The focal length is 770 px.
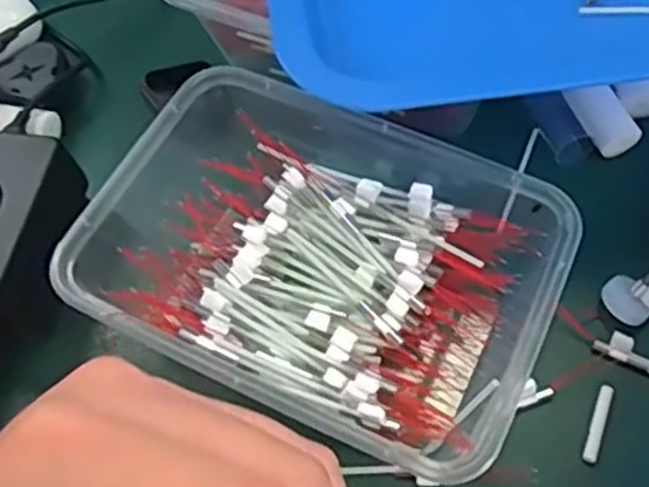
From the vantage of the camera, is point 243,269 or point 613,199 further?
point 613,199

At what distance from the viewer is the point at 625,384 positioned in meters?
0.31

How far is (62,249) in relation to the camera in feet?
0.94

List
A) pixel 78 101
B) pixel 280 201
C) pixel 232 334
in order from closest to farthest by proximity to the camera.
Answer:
pixel 232 334 < pixel 280 201 < pixel 78 101

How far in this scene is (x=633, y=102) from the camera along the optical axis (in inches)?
14.34

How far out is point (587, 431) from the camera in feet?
0.99

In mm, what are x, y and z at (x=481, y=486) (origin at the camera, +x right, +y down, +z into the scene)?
(60, 92, 301)

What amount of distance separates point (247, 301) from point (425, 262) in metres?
0.07

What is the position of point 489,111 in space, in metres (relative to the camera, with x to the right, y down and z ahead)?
(0.082, -0.065, 0.375)

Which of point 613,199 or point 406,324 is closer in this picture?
point 406,324

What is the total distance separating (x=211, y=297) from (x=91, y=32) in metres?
0.19

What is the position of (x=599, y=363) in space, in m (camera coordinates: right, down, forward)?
(0.112, 0.049, 0.314)

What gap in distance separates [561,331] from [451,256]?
0.06m

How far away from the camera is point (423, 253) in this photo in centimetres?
30.8

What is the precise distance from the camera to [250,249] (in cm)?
31.7

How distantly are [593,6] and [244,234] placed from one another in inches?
6.99

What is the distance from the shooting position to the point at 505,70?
0.980 feet

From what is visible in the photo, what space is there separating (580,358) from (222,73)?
19.0 centimetres

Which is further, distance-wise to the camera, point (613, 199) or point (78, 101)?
point (78, 101)

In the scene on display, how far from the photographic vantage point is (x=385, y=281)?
308 mm

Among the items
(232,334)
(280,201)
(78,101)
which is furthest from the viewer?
(78,101)

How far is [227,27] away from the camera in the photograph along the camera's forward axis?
36.5 cm

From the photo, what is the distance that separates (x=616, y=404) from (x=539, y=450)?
0.04 meters
